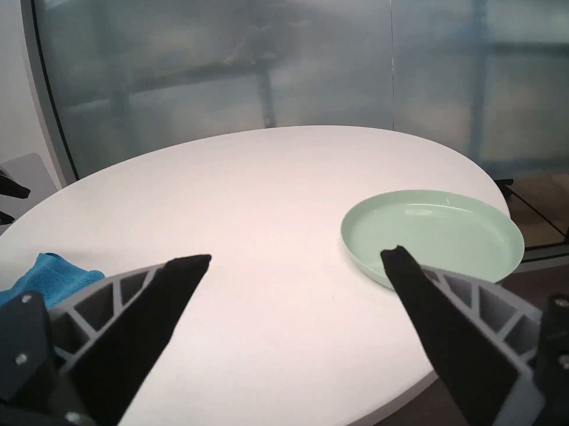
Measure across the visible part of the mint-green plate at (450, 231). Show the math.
Actual size ≈ 18.1 cm
Opposite edges: (344, 242), (520, 232)
Apparent size = √((520 - 344)² + (242 - 232)²) = 176 px
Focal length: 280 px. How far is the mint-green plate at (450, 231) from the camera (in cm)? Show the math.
Depth = focal length × actual size / apparent size = 280 × 18.1 / 176 = 28.8 cm
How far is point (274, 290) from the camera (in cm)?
26.5
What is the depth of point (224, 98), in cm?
102.5
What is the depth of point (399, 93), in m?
0.958
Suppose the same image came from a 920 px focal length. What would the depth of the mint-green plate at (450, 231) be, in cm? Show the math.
Depth = focal length × actual size / apparent size = 920 × 18.1 / 176 = 94.6 cm
